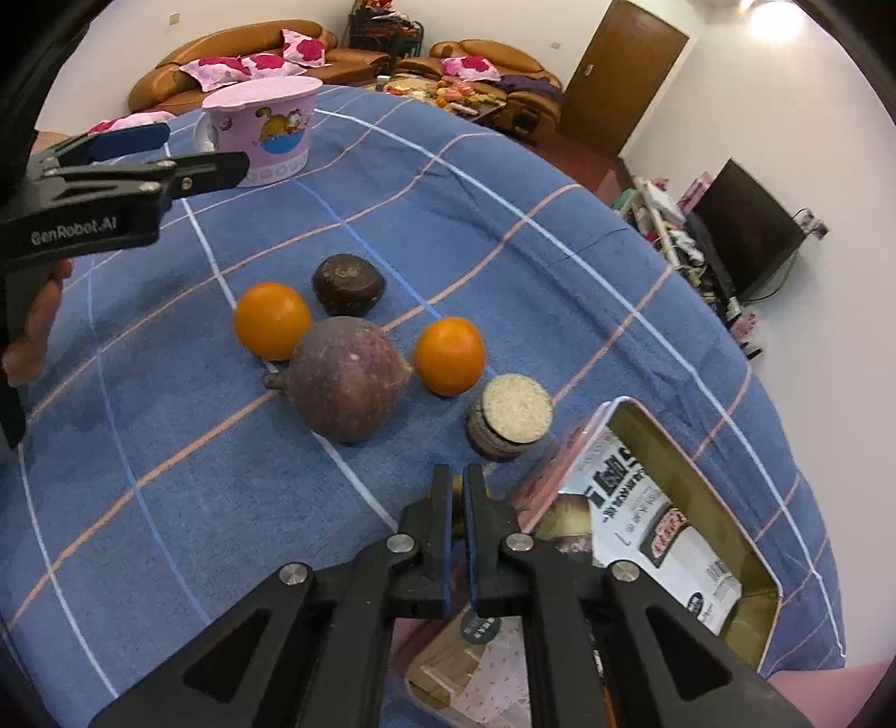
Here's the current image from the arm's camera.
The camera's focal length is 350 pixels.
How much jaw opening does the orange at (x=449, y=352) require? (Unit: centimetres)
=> Around 3.3 cm across.
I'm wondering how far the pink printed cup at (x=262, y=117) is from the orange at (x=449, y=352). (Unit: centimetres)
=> 22.5 cm
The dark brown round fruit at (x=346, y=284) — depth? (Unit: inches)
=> Close to 6.3 in.
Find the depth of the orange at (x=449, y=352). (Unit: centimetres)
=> Roughly 15.1 cm.
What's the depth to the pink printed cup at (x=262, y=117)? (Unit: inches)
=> Close to 6.4 in.
